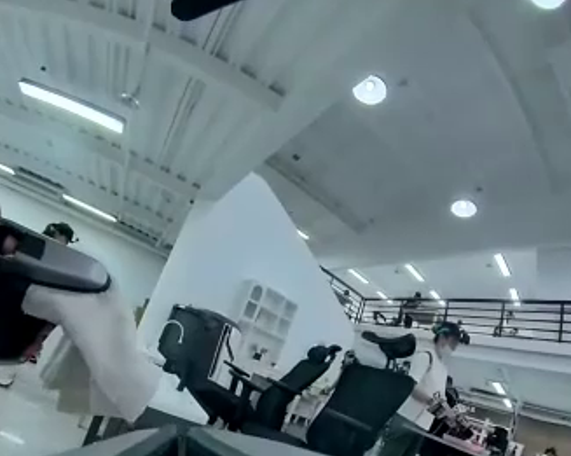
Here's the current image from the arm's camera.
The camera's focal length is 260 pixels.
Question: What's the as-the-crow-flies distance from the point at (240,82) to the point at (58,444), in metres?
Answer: 2.99

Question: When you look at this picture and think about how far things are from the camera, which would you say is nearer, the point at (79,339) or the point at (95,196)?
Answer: point at (79,339)

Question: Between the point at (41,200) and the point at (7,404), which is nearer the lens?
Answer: point at (7,404)

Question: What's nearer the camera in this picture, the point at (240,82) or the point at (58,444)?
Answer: point at (58,444)

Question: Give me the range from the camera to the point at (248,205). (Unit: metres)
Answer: 4.55

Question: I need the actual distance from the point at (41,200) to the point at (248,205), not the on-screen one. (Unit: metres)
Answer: 4.67

